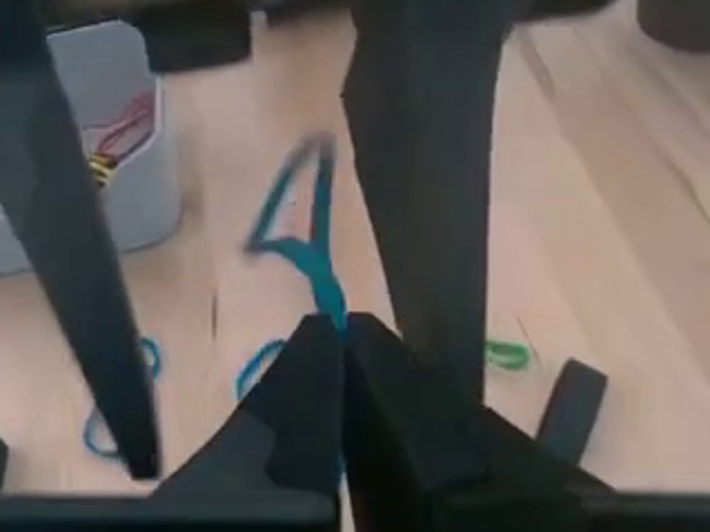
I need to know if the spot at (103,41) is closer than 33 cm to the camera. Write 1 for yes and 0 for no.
0
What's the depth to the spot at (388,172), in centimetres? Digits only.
12.3
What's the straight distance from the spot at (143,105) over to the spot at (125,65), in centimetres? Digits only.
3.7
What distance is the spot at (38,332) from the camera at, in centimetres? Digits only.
41.4
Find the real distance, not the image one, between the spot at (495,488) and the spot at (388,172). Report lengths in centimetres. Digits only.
6.8
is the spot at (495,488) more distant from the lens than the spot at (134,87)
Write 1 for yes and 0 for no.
0
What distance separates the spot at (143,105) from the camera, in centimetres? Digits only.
51.2
